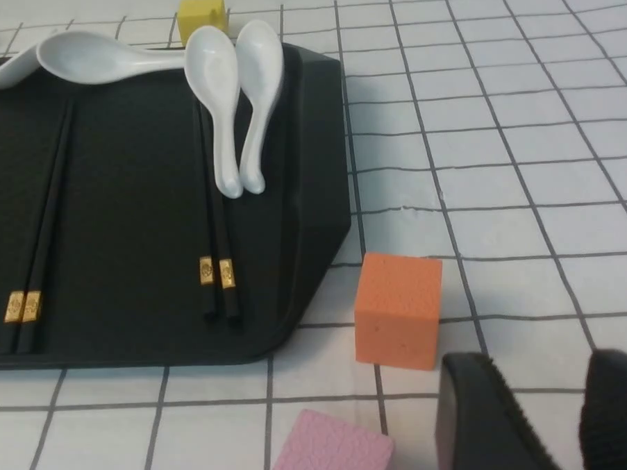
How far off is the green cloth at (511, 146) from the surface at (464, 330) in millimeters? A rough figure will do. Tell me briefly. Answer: I can't tell, because I don't see any green cloth.
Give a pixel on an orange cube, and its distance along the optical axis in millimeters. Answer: (398, 309), 261 millimetres
